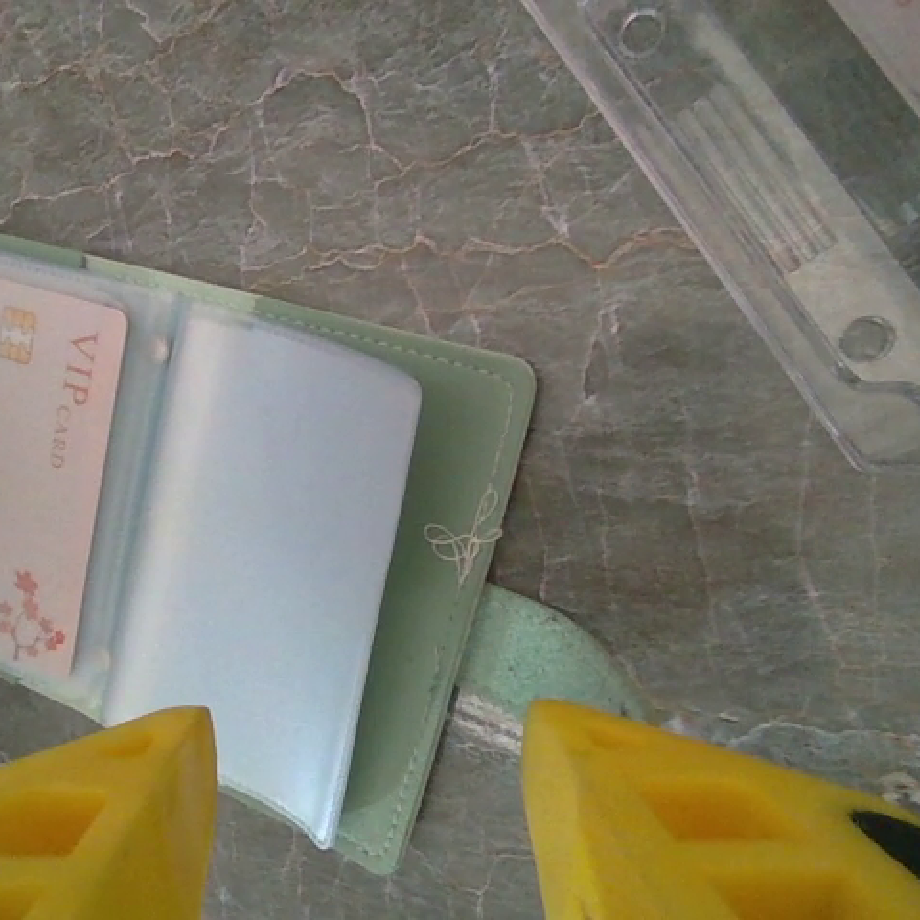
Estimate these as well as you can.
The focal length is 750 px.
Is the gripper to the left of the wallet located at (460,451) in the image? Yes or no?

yes

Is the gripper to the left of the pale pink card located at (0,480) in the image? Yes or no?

no

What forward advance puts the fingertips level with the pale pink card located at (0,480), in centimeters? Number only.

8.1

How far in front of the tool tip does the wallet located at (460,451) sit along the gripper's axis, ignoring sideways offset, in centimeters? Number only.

5.9

